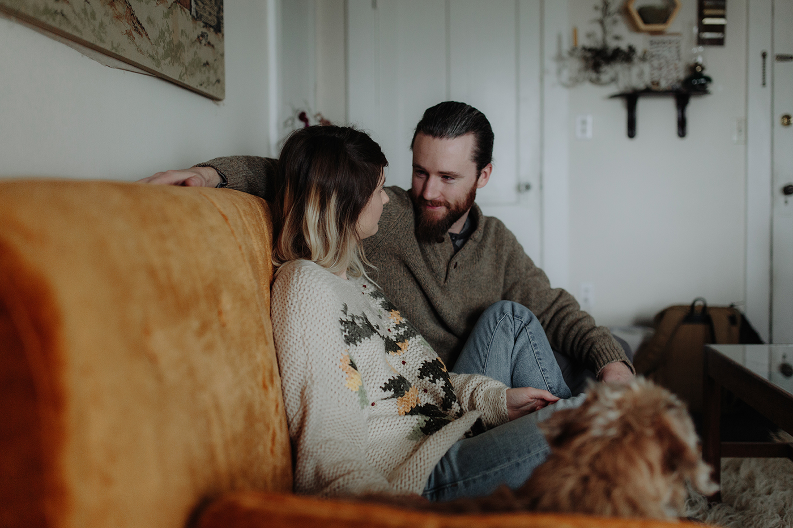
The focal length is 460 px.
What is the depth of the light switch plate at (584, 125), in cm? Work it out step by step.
Endpoints: (584, 114), (584, 139)
Actual size ≈ 14.5 cm
Apparent size = 139 − 114 = 25 px
Distance from the camera = focal length × actual size / apparent size = 460 × 14.5 / 25 = 266.8 cm
